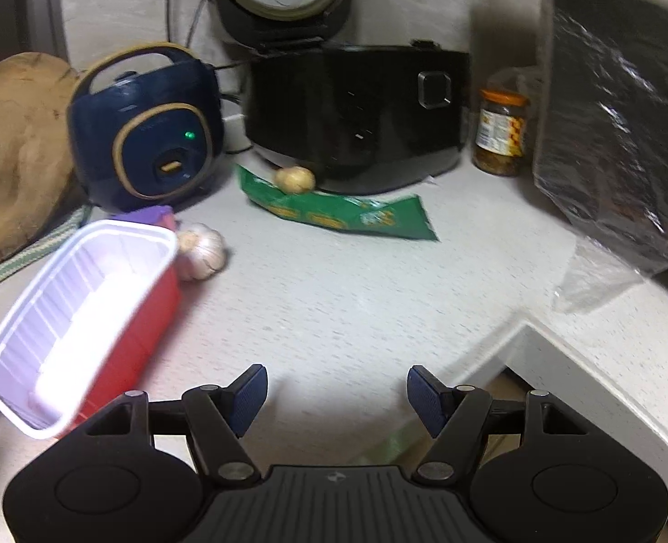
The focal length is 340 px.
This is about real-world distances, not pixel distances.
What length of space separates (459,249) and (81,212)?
536 mm

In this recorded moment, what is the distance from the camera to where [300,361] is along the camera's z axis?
20.8 centimetres

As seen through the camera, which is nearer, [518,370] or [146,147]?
[518,370]

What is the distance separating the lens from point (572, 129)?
0.812 ft

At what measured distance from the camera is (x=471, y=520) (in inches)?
1.61

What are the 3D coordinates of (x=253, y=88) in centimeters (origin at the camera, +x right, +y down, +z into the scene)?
(-10.5, -23.9, 38.8)

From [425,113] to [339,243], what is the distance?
17.2 centimetres

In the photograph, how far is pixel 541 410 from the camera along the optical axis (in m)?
0.072

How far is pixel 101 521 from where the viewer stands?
3.3cm

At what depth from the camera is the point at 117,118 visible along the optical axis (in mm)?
283

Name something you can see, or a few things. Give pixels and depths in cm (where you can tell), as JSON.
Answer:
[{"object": "green snack wrapper", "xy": [338, 211], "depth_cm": 31.2}, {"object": "blue cooker", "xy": [147, 133], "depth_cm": 30.3}, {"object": "wooden board", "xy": [10, 156]}, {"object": "black cooker", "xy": [354, 120], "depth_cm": 31.1}]

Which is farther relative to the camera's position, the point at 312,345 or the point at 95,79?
the point at 95,79

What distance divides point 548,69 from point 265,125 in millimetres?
333

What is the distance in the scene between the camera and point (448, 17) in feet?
1.362

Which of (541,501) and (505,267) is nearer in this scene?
(541,501)

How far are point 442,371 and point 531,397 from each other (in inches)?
4.61

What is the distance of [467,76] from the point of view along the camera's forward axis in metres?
0.341

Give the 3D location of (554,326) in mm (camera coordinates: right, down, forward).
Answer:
(162, 39, 209)
